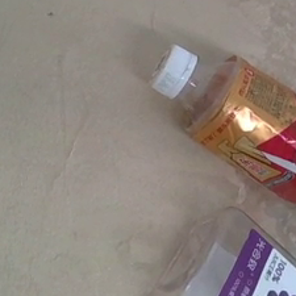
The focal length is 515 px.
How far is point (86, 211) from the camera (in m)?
0.27
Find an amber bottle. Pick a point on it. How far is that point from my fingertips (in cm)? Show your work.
Where the fingertips would meet: at (228, 269), depth ≈ 9.4 cm
Amber bottle: at (268, 132), depth ≈ 30.1 cm
Ahead = object depth - fingertip depth = 30.1 - 9.4 = 20.7 cm
Right of the fingertips ≈ 2.6 cm
Down from the fingertips ≈ -0.5 cm
Distance = √(ahead² + right² + down²) = √(20.7² + 2.6² + (-0.5)²) = 20.9 cm
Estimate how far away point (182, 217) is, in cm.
30.5
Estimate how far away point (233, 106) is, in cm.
29.5
